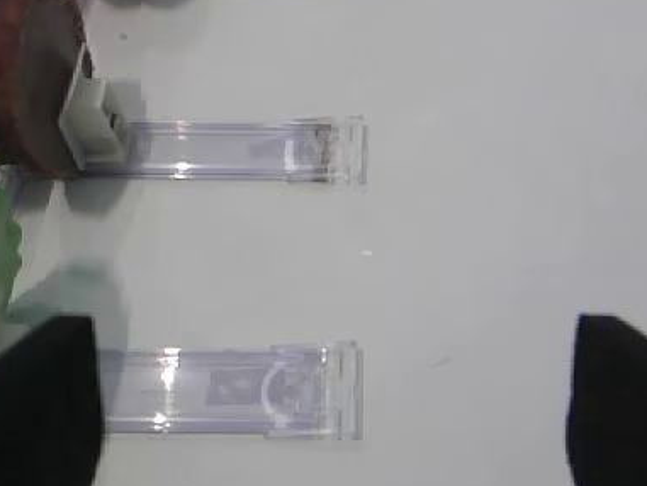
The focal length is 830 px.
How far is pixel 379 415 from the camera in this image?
0.31 m

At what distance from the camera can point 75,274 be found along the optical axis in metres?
0.35

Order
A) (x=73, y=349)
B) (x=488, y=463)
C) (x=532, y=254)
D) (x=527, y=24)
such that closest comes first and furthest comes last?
(x=73, y=349)
(x=488, y=463)
(x=532, y=254)
(x=527, y=24)

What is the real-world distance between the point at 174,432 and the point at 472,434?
10.9 centimetres

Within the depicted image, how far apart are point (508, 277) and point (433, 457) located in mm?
83

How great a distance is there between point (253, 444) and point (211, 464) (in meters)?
0.02

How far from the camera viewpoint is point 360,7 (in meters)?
0.44

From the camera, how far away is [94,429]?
120 mm

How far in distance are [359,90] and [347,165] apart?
4.9cm

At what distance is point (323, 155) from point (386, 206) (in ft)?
0.13

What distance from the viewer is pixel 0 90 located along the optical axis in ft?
0.99

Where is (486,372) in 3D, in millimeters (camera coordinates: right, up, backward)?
(62, -49, -319)

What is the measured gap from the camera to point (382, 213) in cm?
36.1

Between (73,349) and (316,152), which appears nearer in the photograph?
(73,349)

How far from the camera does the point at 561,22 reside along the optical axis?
1.411 ft

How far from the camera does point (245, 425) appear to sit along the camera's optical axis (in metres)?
0.31

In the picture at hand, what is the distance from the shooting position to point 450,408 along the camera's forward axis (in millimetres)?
311

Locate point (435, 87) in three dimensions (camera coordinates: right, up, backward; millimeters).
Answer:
(55, 77, -404)

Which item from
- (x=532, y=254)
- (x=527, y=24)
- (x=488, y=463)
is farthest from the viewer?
(x=527, y=24)

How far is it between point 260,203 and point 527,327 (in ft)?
0.41

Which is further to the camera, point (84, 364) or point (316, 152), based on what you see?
point (316, 152)

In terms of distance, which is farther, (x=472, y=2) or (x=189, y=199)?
(x=472, y=2)

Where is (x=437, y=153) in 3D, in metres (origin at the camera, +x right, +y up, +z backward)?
(0.053, 0.041, -0.380)
